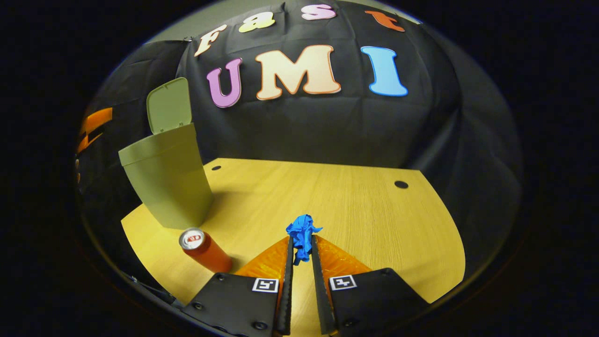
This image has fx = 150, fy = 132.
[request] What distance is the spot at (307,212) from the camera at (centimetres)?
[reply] 39.3 cm
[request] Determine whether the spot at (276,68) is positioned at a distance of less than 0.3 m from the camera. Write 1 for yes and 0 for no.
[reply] 0
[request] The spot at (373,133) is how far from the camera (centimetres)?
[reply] 54.9 cm
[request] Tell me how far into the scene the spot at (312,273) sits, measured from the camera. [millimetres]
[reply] 223 mm
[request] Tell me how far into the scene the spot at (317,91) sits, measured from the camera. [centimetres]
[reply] 53.0 cm
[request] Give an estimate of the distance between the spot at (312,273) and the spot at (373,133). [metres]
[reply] 0.588 m
